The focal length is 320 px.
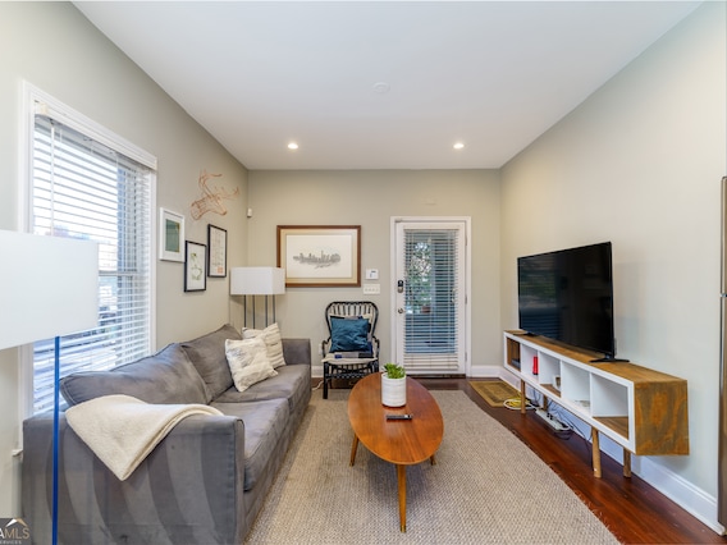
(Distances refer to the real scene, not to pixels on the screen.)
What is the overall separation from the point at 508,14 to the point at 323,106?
1.43 m

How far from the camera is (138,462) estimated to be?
1294 millimetres

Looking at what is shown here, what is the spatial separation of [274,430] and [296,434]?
0.78 meters

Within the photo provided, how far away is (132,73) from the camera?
2.07 m

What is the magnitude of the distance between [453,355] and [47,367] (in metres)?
3.88

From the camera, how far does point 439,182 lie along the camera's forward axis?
4.20 meters

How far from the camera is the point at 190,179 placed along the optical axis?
2.79 meters

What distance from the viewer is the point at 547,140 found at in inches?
123

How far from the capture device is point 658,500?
1873 millimetres

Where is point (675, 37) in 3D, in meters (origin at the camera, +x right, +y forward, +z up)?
(1.77, 1.84, 1.34)

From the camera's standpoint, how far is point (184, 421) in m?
1.38

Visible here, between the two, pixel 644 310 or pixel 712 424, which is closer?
pixel 712 424

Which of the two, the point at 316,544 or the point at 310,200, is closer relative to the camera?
the point at 316,544

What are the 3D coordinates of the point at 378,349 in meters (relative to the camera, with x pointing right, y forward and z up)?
(0.18, 3.90, -0.95)

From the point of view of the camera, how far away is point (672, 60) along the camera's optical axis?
6.11 ft

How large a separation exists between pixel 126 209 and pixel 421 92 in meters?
2.26

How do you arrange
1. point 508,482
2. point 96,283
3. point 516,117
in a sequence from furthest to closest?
1. point 516,117
2. point 508,482
3. point 96,283

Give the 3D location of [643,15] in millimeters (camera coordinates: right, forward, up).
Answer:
(1514, 1749, 1391)

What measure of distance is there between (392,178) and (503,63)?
7.17 ft

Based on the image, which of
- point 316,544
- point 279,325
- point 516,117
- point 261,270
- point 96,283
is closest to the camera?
point 96,283

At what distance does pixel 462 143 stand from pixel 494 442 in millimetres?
2828

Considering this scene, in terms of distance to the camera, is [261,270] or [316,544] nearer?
[316,544]

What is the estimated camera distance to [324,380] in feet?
11.3
